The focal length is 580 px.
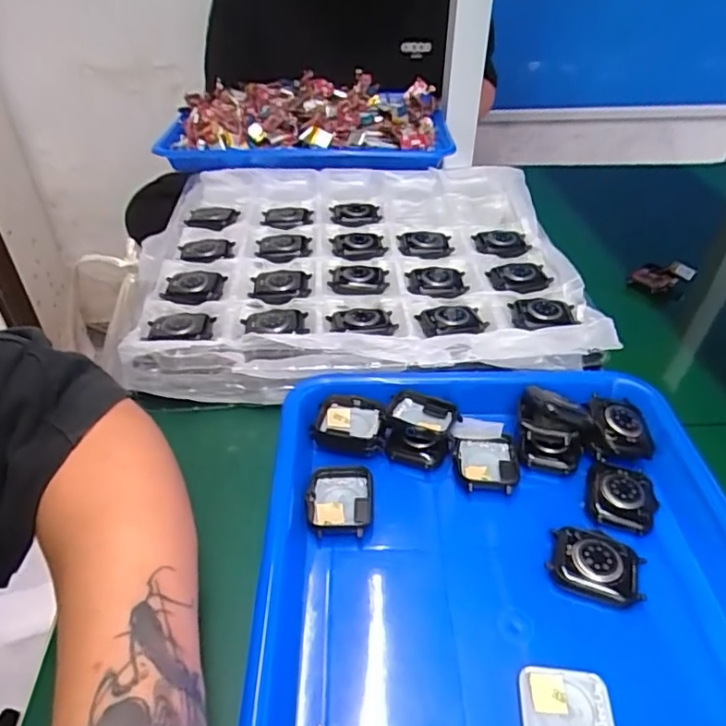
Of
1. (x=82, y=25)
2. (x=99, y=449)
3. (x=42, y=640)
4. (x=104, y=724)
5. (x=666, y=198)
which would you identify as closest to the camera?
(x=104, y=724)

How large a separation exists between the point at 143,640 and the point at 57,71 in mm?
1334

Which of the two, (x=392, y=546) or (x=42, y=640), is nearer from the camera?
(x=392, y=546)

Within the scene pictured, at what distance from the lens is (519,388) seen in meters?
0.39

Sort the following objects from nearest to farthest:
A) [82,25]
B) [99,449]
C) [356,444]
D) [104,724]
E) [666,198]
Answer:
[104,724]
[99,449]
[356,444]
[666,198]
[82,25]

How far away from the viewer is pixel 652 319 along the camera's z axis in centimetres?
89.1

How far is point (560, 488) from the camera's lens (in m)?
0.36

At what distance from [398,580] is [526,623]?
0.07m

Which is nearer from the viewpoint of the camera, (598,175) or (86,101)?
(598,175)

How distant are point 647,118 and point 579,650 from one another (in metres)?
1.26

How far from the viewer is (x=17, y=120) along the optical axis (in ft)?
4.21

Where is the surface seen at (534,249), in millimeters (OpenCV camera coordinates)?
(147, -97, 495)

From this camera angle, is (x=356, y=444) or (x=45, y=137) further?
(x=45, y=137)

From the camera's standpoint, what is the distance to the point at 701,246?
2.709 feet

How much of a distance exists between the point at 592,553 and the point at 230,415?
24.6cm

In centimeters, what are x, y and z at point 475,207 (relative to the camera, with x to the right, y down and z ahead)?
(11.3, -15.6, 57.8)

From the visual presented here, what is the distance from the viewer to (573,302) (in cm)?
43.5

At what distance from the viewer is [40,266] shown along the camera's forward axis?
4.258 ft

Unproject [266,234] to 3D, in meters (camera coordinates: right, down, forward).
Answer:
(-0.087, -0.117, 0.521)

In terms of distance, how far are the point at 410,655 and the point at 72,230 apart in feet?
4.51

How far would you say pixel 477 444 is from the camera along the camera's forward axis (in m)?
0.37

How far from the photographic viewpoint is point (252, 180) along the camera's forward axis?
607 mm

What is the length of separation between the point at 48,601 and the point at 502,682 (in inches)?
36.91
